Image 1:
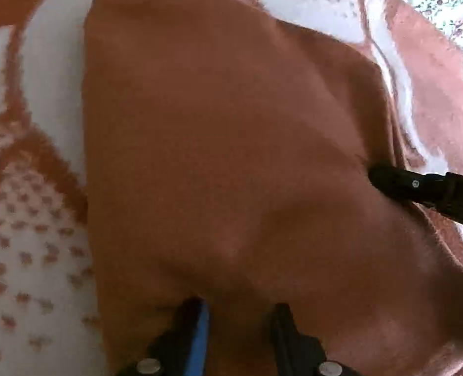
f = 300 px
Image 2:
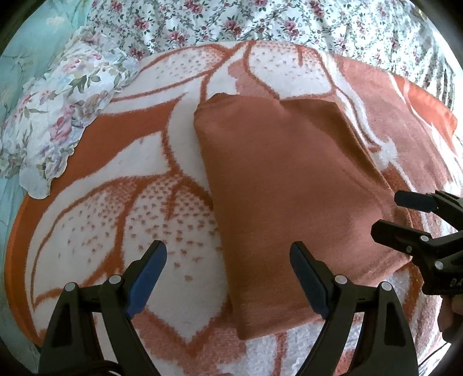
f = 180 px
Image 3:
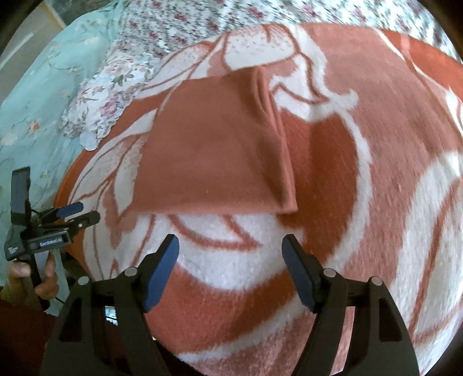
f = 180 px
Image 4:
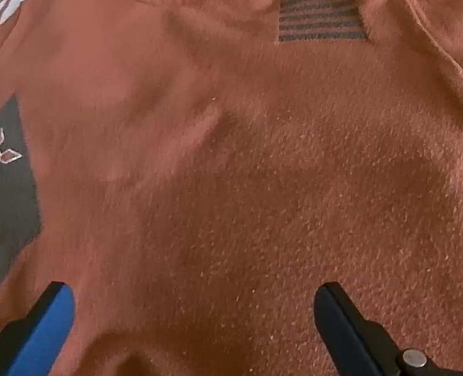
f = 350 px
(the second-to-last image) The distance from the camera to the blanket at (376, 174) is 15.6 cm.
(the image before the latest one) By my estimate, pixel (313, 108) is 25.6 cm from the camera.
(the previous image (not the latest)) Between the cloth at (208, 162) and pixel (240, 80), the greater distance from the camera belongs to pixel (240, 80).
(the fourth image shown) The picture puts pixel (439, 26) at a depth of 21.3 cm.
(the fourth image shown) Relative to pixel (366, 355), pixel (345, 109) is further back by 12.8 cm.
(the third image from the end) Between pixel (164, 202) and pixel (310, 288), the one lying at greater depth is pixel (164, 202).
